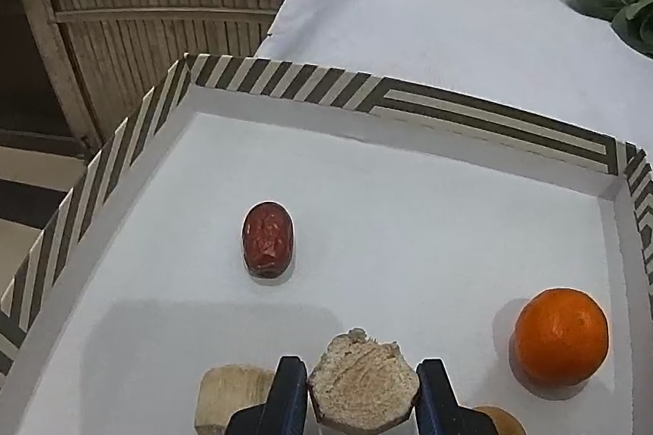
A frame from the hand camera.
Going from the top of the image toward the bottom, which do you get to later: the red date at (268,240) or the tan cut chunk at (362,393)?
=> the tan cut chunk
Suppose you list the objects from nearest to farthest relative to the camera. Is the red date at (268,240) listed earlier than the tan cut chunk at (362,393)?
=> no
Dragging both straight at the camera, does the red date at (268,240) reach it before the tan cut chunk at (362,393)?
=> no
